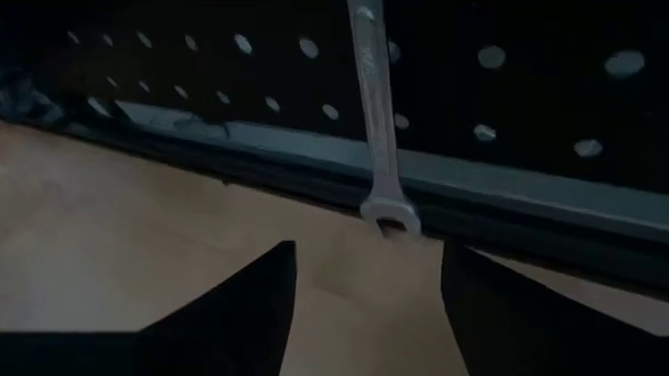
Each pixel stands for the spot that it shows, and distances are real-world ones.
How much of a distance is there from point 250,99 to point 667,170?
0.536 feet

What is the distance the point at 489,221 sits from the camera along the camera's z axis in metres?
0.155

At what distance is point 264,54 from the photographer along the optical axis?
14.9 cm

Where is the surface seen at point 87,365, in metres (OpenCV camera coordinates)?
(-0.024, 0.017, 0.035)

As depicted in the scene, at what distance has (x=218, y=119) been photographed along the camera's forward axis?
8.30 inches

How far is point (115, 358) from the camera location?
35mm

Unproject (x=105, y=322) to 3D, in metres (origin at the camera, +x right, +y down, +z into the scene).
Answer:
(-0.129, 0.075, 0.201)

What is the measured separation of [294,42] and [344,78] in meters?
0.023

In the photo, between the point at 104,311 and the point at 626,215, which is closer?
the point at 626,215

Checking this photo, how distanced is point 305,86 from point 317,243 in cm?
8.2

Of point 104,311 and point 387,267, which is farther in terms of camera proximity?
point 104,311

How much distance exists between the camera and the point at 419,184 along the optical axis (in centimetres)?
16.9

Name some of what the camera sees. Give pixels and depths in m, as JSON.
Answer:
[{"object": "silver wrench", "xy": [374, 110], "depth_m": 0.127}]

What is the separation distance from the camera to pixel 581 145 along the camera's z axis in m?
0.117

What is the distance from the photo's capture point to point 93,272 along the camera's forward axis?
22.5cm

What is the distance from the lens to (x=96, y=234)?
0.796 feet

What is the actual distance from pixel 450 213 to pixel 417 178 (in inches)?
0.87

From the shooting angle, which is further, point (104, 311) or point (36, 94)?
point (36, 94)
